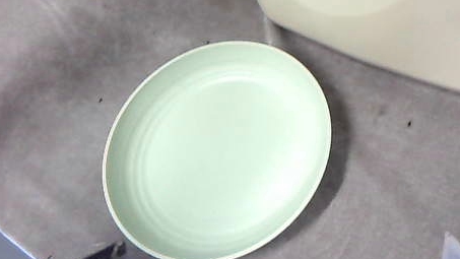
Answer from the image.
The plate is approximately 0.195 m in width.
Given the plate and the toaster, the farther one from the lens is the plate.
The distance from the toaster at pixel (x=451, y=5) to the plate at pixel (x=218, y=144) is 0.214 m.
